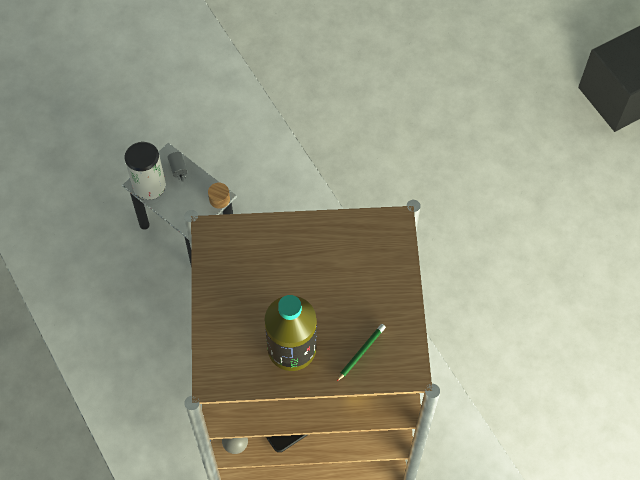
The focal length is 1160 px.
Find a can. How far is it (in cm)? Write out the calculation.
Pixel: (145, 170)
Edge pixels: (129, 174), (161, 166)
Span in pixels = sqrt((161 - 129)^2 + (174 - 166)^2) = 33 px
Real span: about 6.3 cm
Depth = focal length * real span / span in pixels = 1160 * 6.3 / 33 = 221.5 cm
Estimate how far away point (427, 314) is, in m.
3.35
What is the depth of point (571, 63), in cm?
375.4
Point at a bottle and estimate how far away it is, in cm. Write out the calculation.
Pixel: (291, 332)
Edge pixels: (266, 333), (315, 333)
Span in pixels = 315 - 266 = 49 px
Real span: about 6.5 cm
Depth = focal length * real span / span in pixels = 1160 * 6.5 / 49 = 153.9 cm
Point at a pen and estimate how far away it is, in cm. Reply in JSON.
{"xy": [361, 351], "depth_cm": 163.3}
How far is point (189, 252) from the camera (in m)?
2.35
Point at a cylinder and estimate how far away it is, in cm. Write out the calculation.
Pixel: (218, 195)
Edge pixels: (219, 183), (219, 208)
Span in pixels = 208 - 183 = 25 px
Real span: about 5.0 cm
Depth = focal length * real span / span in pixels = 1160 * 5.0 / 25 = 232.0 cm
